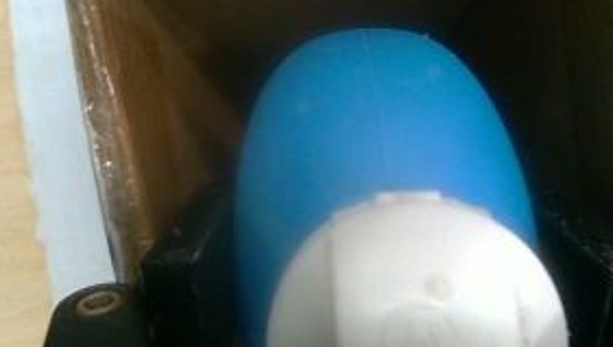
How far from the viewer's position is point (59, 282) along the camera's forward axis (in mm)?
265

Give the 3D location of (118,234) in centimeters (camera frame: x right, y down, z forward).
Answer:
(-2.9, 1.0, 7.5)

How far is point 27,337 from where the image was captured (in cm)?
27.7

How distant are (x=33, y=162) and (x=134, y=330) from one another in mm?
242

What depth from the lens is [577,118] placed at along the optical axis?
0.104 m

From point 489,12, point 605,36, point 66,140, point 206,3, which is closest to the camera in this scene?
point 605,36

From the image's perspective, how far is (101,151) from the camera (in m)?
0.087

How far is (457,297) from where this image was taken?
54 millimetres

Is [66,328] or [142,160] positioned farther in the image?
[142,160]

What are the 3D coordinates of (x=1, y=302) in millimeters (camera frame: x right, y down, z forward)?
(-177, 75, 280)

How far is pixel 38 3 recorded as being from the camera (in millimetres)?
269

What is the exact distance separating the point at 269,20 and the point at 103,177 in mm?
74

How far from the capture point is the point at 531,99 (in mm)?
127

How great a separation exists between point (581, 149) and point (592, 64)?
0.018 metres

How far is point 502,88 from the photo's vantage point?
146 millimetres

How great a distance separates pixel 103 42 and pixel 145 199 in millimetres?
30

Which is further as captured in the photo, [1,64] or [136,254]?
[1,64]
